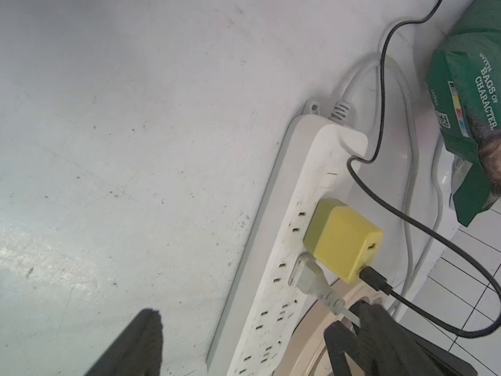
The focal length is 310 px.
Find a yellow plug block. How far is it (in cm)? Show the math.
Location: (342, 239)
Endpoints: (322, 263), (358, 213)
Apparent size = sqrt((358 - 322)**2 + (263 - 213)**2) = 62 px
Actual size ~ 4.6 cm
Depth = focal length * actual size / apparent size = 310 * 4.6 / 62 = 23.0 cm
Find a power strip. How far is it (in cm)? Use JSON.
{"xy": [263, 311], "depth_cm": 26.3}
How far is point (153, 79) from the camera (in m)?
0.157
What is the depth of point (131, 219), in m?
0.179
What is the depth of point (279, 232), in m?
0.238
